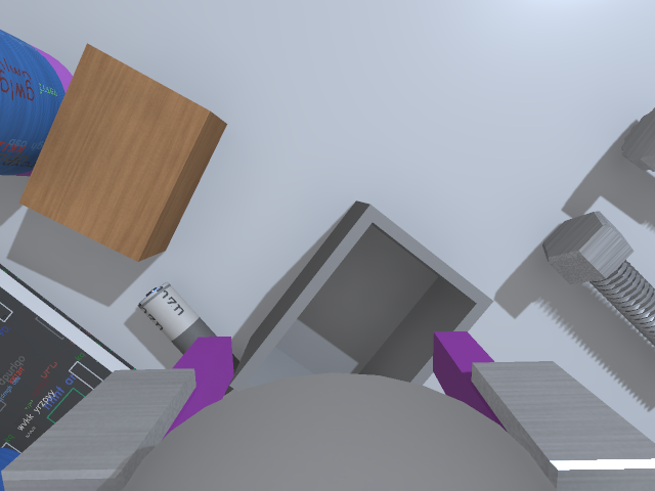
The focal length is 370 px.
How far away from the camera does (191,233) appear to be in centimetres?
19.7

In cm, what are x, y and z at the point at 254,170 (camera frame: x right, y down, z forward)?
(-3.8, -3.9, 19.3)

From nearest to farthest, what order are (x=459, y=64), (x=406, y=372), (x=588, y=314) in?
(x=406, y=372)
(x=459, y=64)
(x=588, y=314)

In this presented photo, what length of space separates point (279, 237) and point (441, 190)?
91mm

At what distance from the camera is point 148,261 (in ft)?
0.650

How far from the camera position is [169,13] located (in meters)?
0.180

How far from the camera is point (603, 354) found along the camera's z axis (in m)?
0.215

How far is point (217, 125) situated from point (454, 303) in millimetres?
139

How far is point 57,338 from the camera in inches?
7.40

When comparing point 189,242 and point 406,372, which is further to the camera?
point 189,242

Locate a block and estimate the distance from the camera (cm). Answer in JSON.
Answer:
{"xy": [122, 158], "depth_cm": 16.0}

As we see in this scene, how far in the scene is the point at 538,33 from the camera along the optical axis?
0.188 metres

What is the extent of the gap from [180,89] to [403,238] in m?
0.135

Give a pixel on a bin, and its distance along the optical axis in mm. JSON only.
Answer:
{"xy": [362, 308], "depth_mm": 203}

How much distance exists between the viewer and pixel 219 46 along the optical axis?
0.183 meters

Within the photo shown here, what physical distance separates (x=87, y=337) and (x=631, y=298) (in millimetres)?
286

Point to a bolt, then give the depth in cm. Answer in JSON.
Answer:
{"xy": [598, 258], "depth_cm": 17.4}

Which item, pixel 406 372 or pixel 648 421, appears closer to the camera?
pixel 406 372

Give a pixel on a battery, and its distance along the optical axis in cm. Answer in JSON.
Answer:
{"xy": [176, 319], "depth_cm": 18.6}

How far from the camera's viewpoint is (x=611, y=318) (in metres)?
0.212

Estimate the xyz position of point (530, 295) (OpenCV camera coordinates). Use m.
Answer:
(0.115, 0.028, 0.208)
